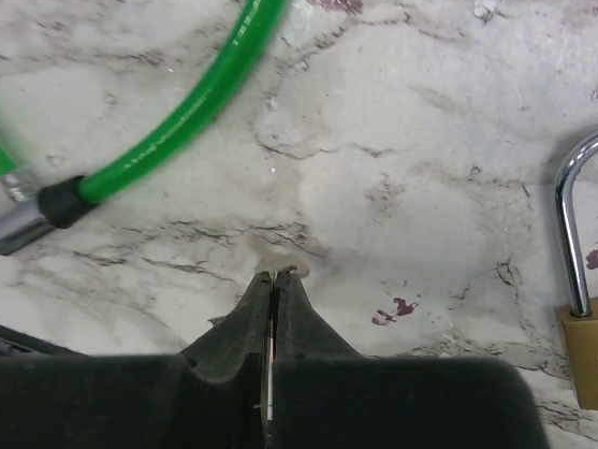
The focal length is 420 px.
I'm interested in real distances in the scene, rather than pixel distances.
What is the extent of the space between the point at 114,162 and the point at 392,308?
0.140 metres

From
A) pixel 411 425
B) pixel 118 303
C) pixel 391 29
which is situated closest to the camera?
pixel 411 425

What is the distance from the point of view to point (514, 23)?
0.475 feet

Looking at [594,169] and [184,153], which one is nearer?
[594,169]

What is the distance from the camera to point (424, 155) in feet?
0.544

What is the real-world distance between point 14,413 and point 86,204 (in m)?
0.177

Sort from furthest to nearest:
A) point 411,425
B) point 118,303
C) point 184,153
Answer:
point 118,303, point 184,153, point 411,425

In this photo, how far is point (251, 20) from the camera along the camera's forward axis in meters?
0.153

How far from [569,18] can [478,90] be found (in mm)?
35

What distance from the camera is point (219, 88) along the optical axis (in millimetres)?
164

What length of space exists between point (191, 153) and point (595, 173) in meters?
0.161

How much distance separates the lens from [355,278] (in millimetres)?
190

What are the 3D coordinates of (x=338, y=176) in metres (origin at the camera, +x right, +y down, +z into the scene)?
(0.016, -0.020, 0.176)

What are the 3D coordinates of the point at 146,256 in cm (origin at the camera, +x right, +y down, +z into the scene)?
(-7.6, 1.6, 21.0)

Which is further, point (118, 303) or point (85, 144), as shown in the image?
point (118, 303)

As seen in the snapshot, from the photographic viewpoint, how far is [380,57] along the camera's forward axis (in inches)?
6.19

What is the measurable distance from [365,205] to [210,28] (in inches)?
3.71

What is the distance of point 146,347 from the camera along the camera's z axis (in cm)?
23.1

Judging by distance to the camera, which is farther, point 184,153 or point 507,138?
point 184,153

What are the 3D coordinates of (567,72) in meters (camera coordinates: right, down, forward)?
(0.094, -0.053, 0.147)

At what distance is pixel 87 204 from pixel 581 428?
25.0cm

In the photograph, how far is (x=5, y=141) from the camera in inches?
7.99

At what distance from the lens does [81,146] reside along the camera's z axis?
0.196 meters
